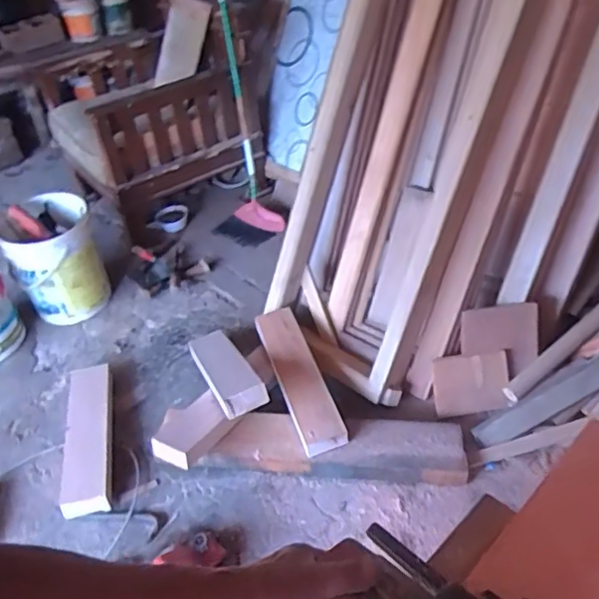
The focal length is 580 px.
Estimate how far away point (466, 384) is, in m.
1.624
